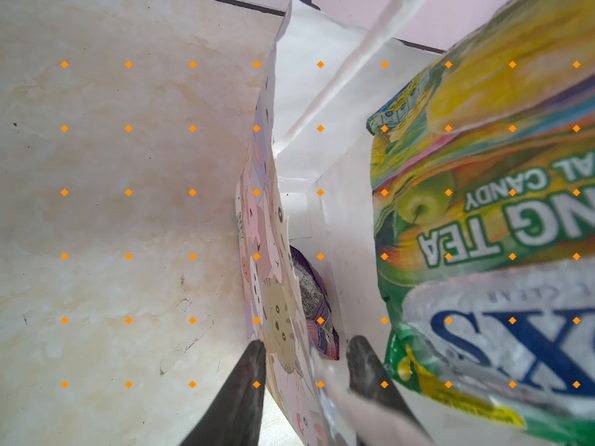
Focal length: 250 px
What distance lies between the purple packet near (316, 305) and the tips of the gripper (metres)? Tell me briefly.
I estimate 0.182 m.
